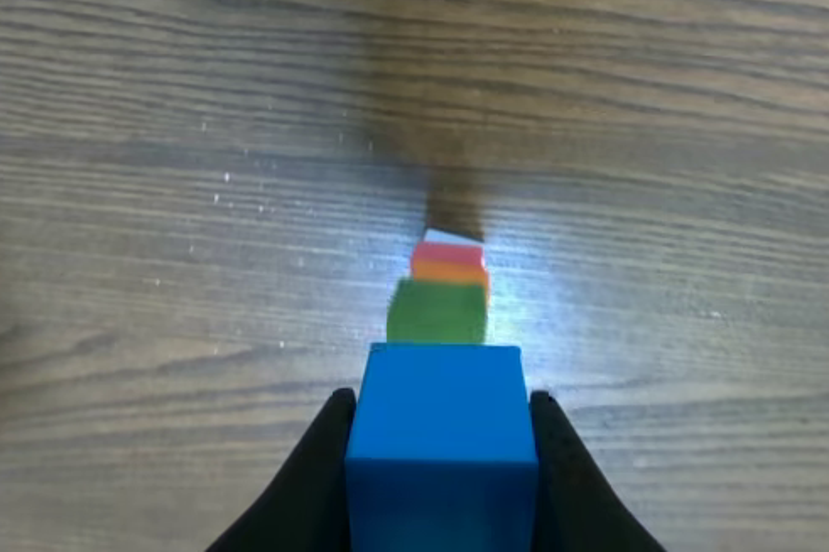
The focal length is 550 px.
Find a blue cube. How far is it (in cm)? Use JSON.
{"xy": [443, 458], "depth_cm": 7.4}
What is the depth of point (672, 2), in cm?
21.3
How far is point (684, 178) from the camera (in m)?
0.228
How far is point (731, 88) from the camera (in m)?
0.218
